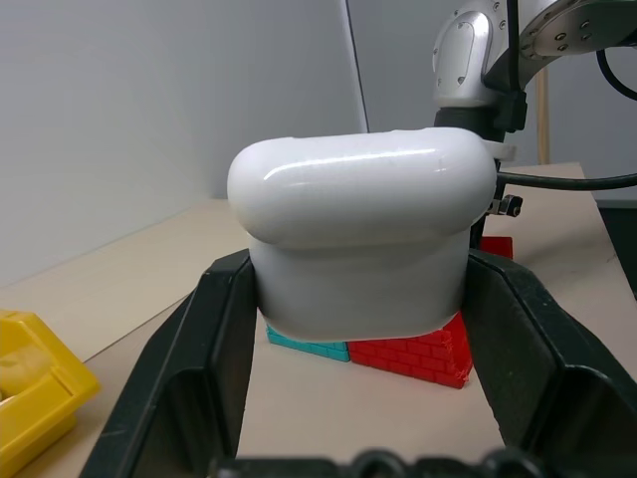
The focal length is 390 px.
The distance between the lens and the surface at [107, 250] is 26 inches.
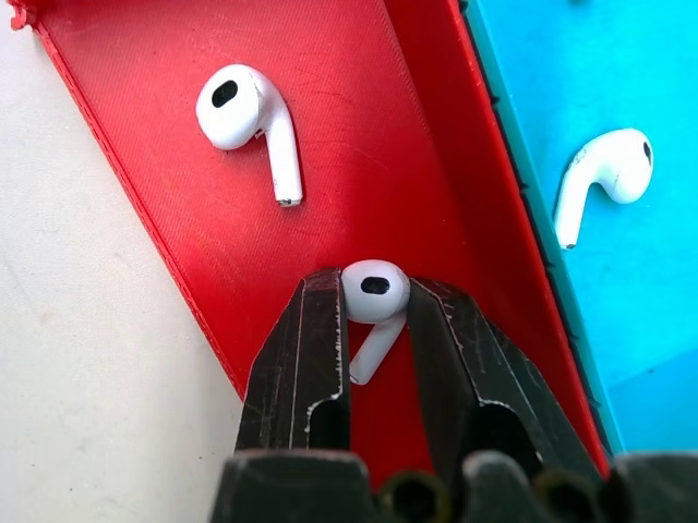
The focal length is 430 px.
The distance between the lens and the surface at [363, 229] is 4 inches.
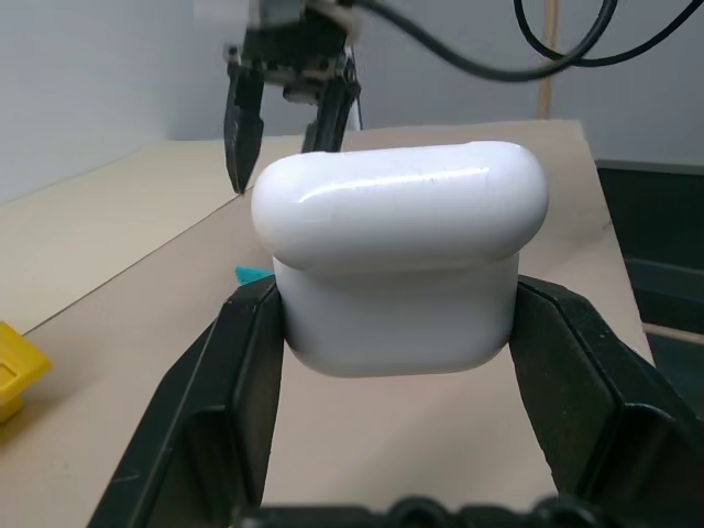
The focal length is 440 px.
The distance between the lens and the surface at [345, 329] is 3 inches.
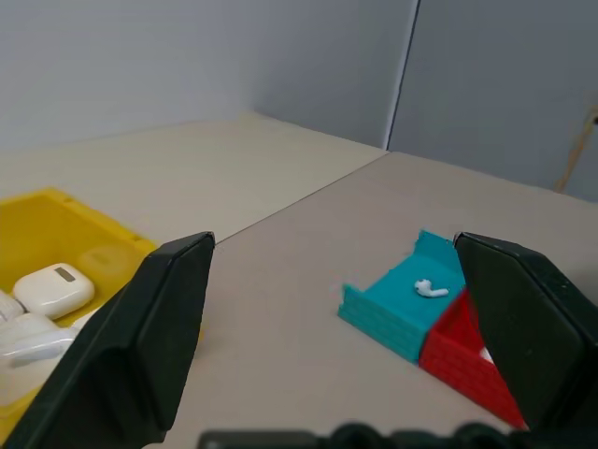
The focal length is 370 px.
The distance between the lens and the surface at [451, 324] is 12 inches.
